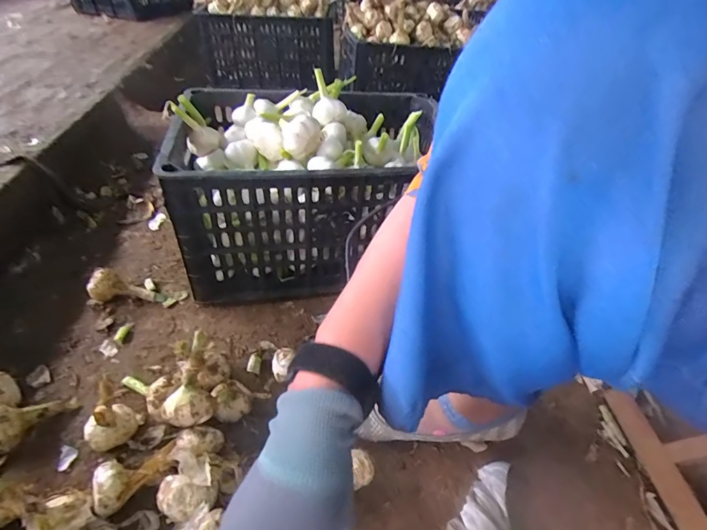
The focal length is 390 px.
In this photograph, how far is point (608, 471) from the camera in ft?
1.53

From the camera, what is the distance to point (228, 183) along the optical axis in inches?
18.48

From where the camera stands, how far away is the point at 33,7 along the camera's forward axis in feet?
4.47

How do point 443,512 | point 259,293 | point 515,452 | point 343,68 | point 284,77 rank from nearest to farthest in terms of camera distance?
point 443,512 → point 515,452 → point 259,293 → point 343,68 → point 284,77

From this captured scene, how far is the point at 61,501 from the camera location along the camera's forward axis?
0.36 meters

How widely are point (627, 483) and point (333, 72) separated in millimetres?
1477

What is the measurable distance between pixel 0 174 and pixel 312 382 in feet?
2.31

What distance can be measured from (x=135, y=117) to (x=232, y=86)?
0.56m

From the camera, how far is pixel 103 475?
1.214 ft

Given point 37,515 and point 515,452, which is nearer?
point 37,515

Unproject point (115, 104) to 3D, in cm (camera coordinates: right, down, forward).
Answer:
(-54.1, -36.5, 88.4)

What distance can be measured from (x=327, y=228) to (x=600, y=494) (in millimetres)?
466

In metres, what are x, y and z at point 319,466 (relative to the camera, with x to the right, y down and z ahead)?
(-0.019, 0.111, 0.214)

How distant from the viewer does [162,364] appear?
1.686ft

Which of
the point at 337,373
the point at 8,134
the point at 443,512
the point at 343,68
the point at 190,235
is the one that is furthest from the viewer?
the point at 343,68

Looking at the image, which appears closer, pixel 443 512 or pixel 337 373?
pixel 337 373

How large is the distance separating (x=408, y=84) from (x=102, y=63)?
0.87 meters

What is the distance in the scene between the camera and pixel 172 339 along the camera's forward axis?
542 mm

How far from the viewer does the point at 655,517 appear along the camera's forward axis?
432mm

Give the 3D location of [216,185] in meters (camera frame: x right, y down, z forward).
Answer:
(-0.165, -0.096, 0.470)

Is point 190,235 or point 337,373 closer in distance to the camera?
point 337,373

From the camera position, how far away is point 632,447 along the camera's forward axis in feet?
1.57

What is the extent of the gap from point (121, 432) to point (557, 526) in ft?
1.58
